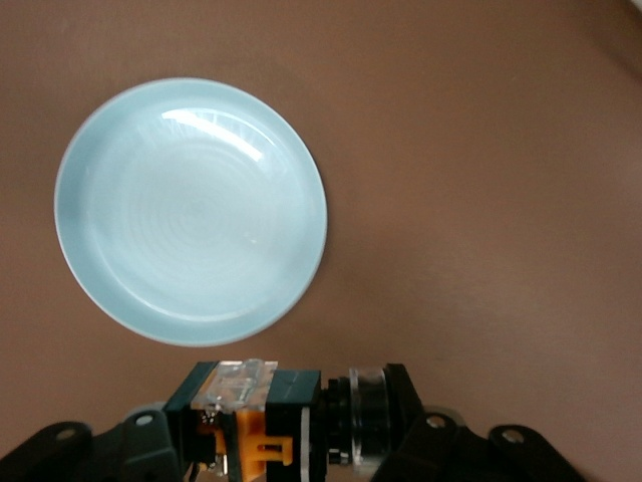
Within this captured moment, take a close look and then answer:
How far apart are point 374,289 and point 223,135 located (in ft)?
0.529

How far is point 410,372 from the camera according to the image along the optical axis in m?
0.319

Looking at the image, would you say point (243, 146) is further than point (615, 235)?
No

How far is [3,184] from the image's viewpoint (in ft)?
0.896

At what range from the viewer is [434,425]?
109mm

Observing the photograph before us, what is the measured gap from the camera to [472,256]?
0.308m

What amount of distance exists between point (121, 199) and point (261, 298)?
122 millimetres

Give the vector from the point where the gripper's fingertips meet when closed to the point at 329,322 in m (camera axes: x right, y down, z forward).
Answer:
(0.015, -0.001, 0.143)

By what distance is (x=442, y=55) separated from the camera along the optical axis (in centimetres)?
28.3

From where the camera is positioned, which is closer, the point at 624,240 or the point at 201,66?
the point at 201,66

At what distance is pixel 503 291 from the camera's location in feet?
1.032

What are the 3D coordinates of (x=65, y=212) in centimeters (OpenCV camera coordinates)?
(-17.8, -2.3, 26.5)

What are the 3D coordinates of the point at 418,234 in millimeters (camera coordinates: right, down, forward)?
(73, -8, 302)

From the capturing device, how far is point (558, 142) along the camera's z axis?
29.9 cm

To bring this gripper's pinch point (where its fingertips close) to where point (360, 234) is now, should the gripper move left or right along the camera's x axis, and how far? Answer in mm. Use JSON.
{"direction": "right", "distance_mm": 38}

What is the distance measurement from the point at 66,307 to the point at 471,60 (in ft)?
1.161

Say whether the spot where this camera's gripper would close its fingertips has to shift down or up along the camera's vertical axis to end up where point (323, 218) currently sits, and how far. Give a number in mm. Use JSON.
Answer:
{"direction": "up", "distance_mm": 81}

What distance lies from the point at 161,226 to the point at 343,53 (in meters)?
0.181

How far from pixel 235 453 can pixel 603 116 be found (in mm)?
345

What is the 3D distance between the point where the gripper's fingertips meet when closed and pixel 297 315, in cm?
14.1

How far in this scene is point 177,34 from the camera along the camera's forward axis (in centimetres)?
26.7

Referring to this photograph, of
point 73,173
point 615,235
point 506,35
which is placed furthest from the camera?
point 615,235

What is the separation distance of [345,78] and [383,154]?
6.1 centimetres

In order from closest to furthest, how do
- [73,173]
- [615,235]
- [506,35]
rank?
[73,173] → [506,35] → [615,235]

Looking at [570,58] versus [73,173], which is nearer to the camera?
[73,173]

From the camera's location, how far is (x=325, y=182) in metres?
0.290

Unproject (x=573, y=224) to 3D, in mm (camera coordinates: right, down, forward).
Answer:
(201, -17, 310)
